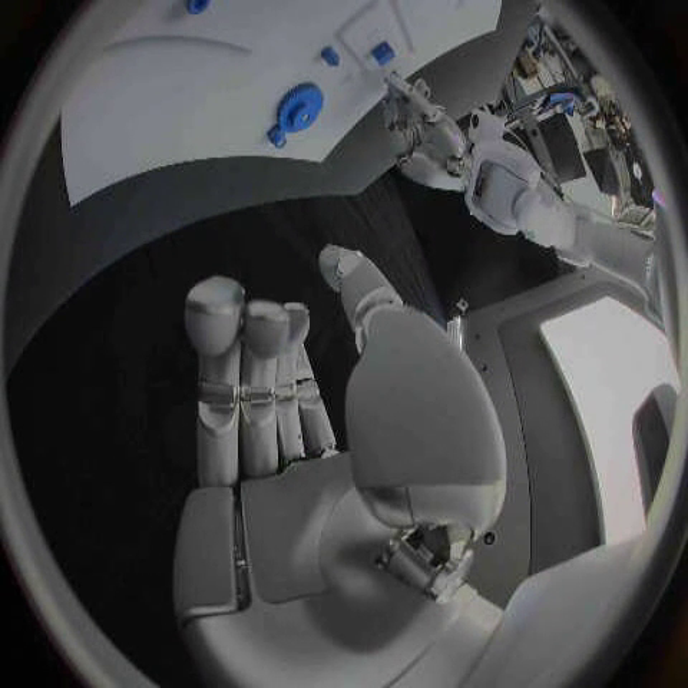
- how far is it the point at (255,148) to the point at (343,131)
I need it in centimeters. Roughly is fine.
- About 17 cm.
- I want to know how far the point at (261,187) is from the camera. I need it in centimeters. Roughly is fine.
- It's about 28 cm away.
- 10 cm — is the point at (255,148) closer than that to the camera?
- nope
